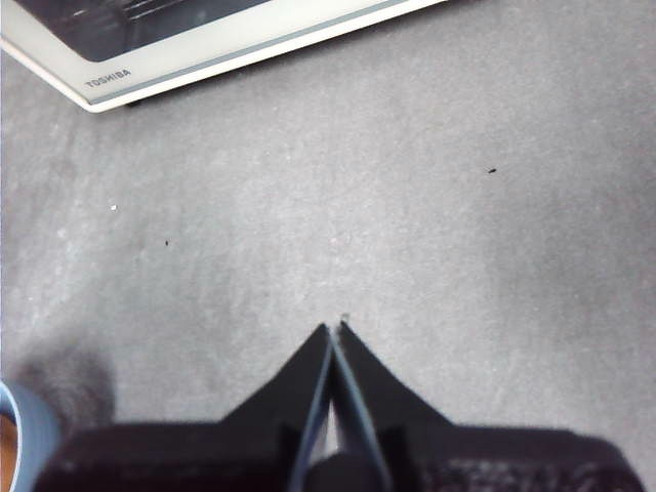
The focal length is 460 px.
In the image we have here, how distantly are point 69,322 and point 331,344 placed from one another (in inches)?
13.09

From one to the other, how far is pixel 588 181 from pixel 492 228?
6.1cm

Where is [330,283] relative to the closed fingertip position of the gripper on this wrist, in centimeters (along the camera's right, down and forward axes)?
(-0.4, 0.0, 17.4)

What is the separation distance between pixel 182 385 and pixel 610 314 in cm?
26.8

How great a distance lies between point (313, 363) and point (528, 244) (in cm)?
21.3

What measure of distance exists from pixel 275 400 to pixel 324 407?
0.075ft

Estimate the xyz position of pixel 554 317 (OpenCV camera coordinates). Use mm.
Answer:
(121, 41, 259)

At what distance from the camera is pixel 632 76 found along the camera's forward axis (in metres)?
0.291

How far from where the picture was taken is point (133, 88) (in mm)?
382

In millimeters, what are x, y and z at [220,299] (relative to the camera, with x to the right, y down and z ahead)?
(-82, 40, 331)

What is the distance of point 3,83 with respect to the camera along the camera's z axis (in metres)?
0.510

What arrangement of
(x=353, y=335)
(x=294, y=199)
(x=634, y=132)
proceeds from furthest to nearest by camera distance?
(x=294, y=199), (x=634, y=132), (x=353, y=335)

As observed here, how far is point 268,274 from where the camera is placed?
12.82 inches

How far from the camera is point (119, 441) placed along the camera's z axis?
5.5 cm

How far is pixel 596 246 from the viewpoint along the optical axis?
0.264m

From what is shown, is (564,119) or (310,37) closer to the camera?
(564,119)

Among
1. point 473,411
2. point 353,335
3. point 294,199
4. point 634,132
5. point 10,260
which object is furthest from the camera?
point 10,260

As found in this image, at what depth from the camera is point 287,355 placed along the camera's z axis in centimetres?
30.1

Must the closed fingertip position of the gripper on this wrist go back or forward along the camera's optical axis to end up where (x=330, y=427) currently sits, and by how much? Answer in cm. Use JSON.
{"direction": "forward", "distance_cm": 14.0}

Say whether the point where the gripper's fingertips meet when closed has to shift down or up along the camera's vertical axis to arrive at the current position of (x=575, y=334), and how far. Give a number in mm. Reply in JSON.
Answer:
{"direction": "down", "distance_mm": 23}

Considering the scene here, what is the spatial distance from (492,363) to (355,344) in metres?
0.174

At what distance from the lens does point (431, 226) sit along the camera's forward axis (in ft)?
0.981

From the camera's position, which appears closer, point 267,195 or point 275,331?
point 275,331

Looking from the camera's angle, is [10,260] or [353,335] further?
[10,260]

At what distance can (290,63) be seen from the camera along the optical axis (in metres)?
0.384

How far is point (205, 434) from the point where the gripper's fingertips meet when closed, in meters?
0.079

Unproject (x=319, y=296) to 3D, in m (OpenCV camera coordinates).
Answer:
(-0.011, 0.035, 0.308)
